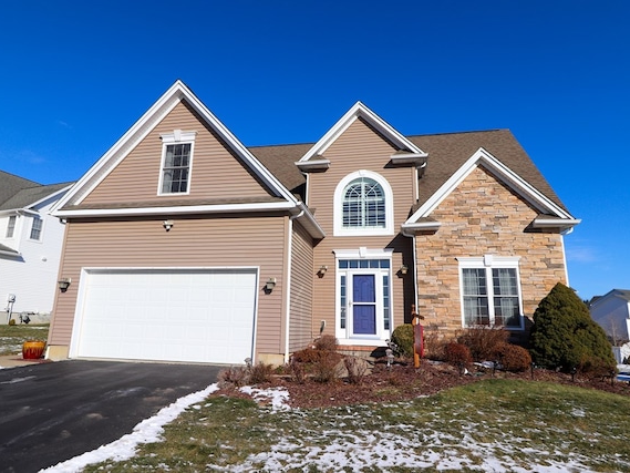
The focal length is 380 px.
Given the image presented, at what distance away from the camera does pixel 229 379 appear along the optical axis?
773 cm

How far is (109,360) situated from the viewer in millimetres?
10565

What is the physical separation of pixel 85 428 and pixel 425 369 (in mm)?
6826

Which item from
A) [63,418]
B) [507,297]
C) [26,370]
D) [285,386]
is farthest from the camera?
[507,297]

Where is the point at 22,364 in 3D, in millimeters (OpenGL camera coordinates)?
(-7351, -3233, -9830)

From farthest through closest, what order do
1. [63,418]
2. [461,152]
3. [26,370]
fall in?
[461,152] > [26,370] > [63,418]

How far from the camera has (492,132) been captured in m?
16.8

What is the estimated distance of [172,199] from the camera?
1132 centimetres

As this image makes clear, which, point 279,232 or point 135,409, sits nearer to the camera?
point 135,409

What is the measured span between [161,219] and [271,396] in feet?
21.3

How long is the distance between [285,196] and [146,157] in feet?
16.3

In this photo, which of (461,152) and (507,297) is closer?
(507,297)

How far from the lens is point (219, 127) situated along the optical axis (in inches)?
446

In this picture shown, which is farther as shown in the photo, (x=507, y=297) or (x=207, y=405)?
(x=507, y=297)

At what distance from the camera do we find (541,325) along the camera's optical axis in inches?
379

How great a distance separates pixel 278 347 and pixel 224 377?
6.44 feet

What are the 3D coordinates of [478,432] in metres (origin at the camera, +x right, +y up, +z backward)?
(2.25, -2.69, -5.22)

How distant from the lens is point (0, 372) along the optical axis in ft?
29.0

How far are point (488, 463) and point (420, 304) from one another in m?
7.28

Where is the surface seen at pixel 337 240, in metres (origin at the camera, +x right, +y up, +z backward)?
(0.76, -0.15, -12.98)

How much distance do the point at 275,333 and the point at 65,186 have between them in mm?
23740

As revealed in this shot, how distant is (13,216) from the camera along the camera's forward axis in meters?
24.0

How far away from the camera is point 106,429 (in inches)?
203
